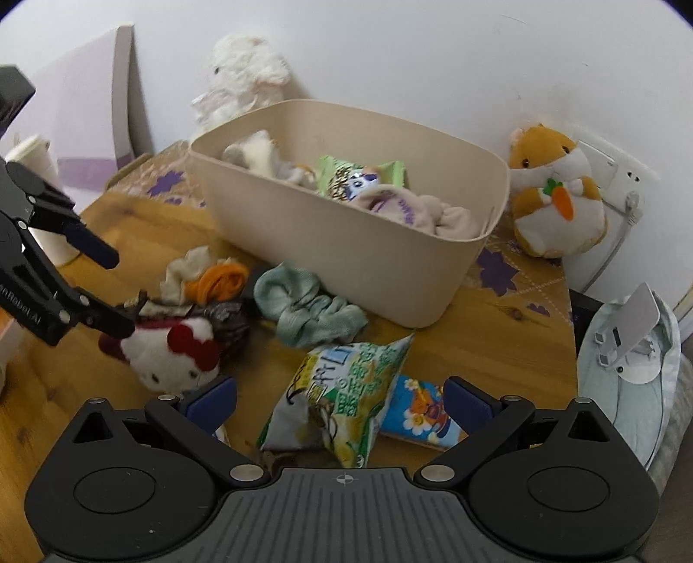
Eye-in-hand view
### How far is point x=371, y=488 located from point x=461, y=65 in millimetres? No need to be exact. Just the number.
442

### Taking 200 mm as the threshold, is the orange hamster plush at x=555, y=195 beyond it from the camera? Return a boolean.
true

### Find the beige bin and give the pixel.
x=347, y=247

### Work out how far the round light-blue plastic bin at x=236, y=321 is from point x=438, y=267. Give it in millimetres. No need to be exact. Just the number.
can't see any round light-blue plastic bin

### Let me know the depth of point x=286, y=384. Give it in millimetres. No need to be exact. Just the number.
242

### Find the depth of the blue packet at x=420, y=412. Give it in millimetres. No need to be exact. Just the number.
223

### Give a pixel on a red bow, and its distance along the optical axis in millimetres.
x=203, y=351, 216 mm

